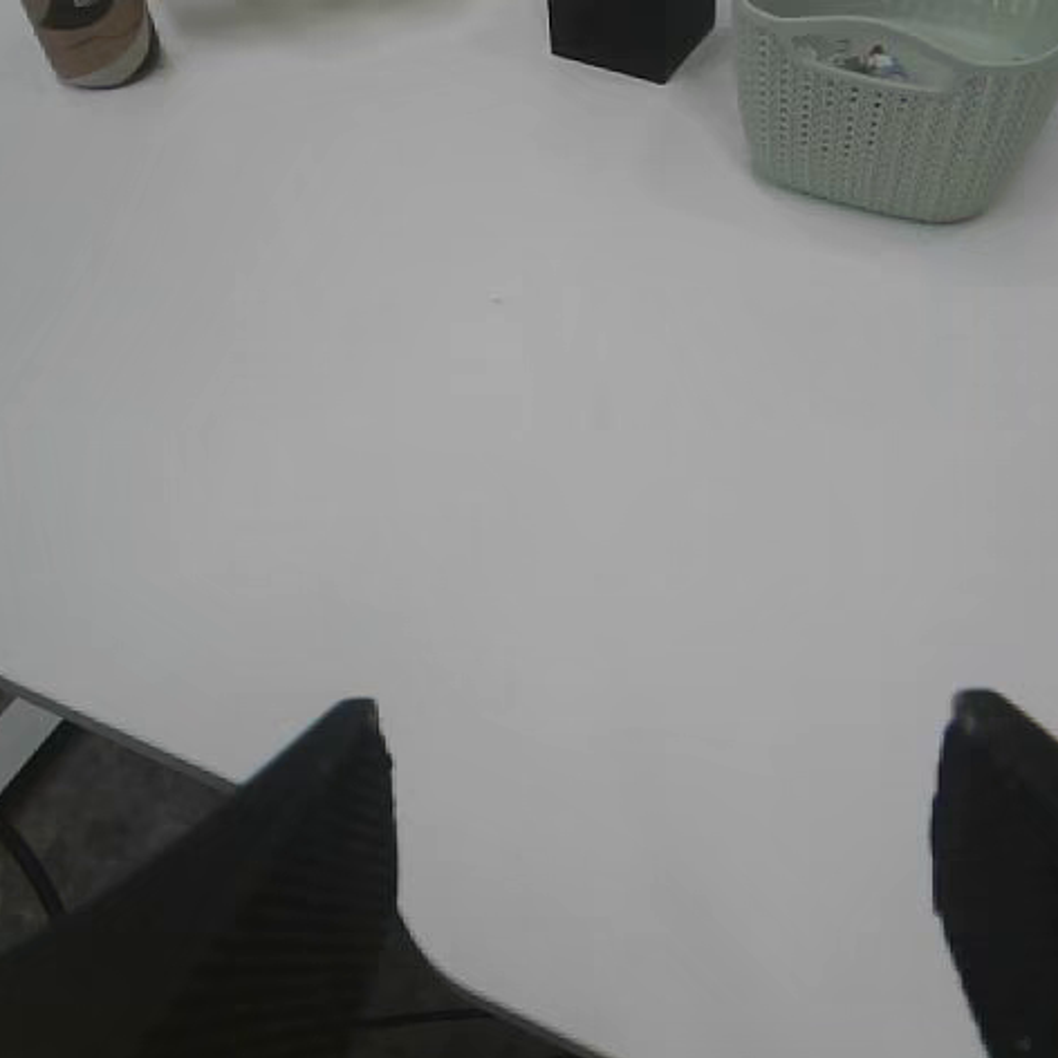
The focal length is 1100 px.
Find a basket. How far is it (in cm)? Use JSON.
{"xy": [886, 106], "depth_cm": 47.5}
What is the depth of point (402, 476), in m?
0.430
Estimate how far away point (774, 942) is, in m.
0.322
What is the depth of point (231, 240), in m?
0.519
